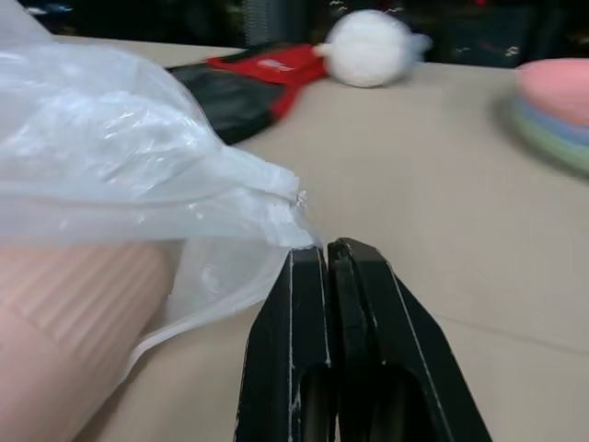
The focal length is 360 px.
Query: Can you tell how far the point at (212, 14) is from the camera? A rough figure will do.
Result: 0.79 m
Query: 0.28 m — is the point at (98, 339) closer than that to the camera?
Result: Yes
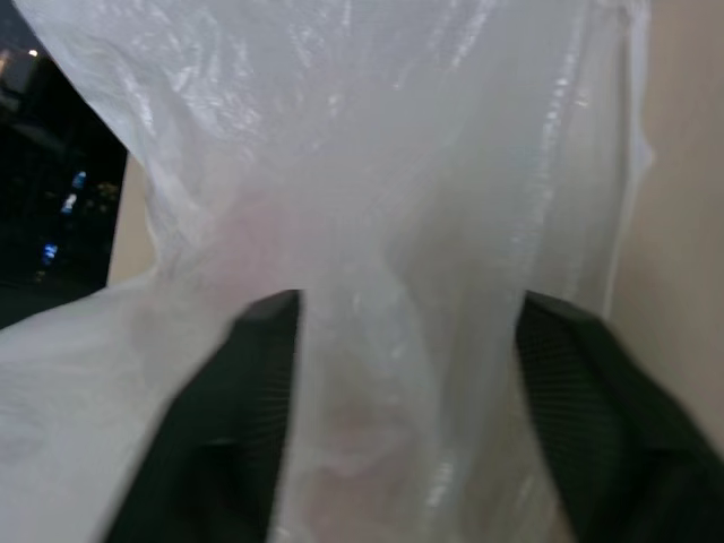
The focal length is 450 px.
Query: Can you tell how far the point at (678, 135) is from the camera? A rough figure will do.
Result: 0.09 m
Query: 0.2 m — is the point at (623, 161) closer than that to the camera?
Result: Yes
